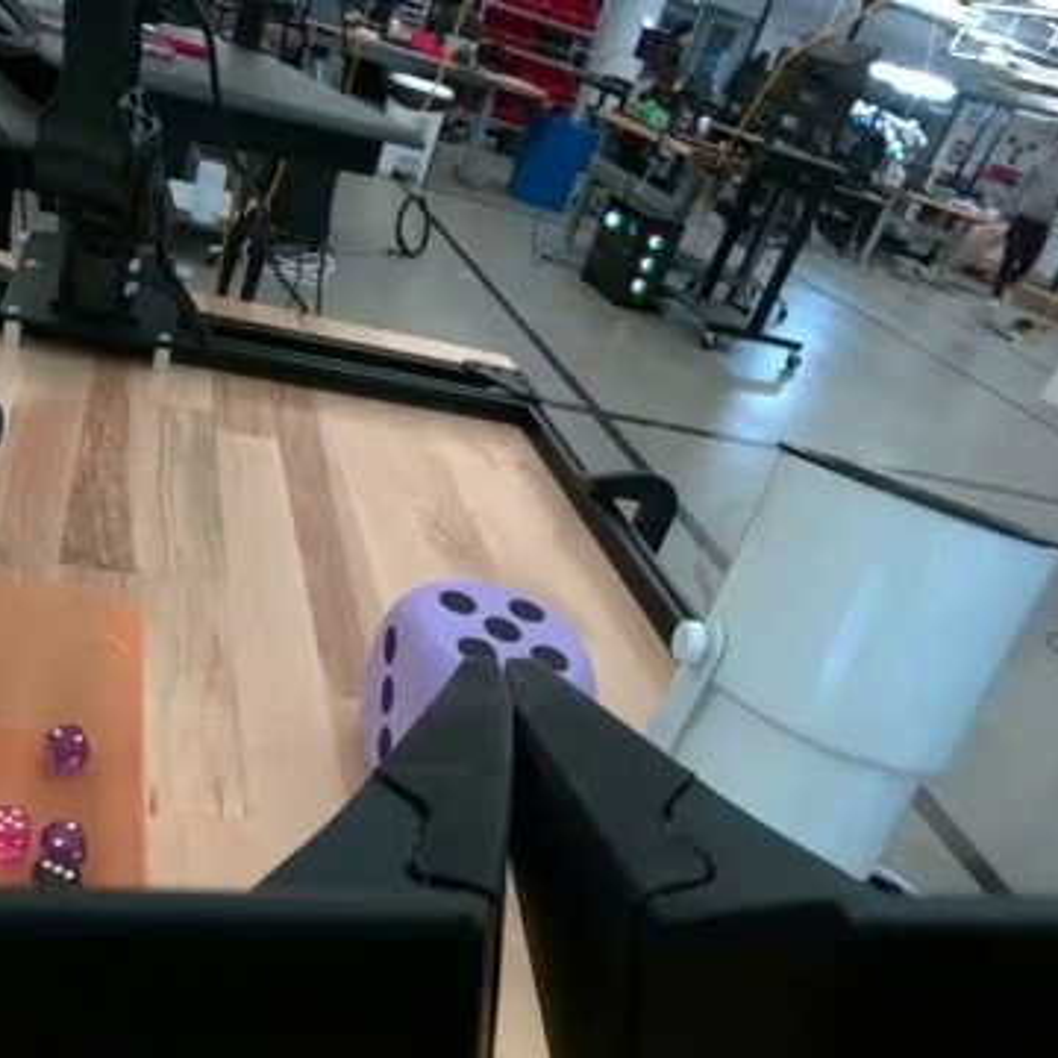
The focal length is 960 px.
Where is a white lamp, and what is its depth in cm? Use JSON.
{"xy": [844, 650], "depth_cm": 33.9}
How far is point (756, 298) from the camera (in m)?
5.188
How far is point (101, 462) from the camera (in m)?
0.586
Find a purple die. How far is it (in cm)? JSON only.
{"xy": [459, 618], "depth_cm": 40.4}
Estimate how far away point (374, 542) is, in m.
0.602
